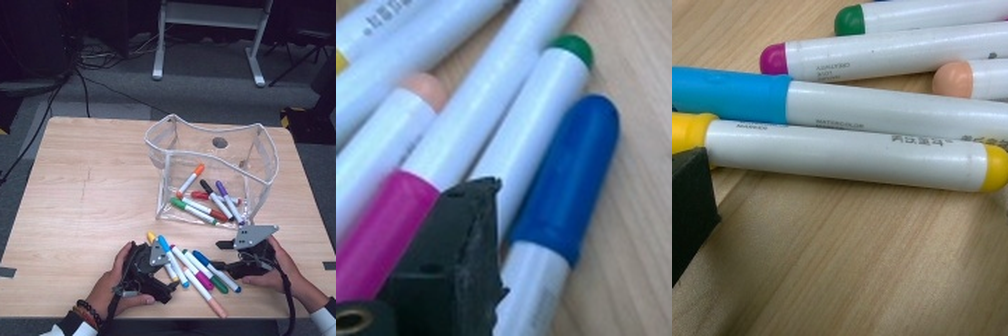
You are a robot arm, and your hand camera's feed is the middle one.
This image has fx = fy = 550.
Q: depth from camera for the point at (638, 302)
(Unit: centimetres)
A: 13.2
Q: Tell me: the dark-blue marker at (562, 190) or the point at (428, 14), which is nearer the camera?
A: dark-blue marker at (562, 190)
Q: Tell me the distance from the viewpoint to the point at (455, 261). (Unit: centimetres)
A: 7.2
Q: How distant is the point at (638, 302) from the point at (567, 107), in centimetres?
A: 5.4
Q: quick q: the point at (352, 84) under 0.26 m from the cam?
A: Yes.
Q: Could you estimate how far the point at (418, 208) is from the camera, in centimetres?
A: 13.2
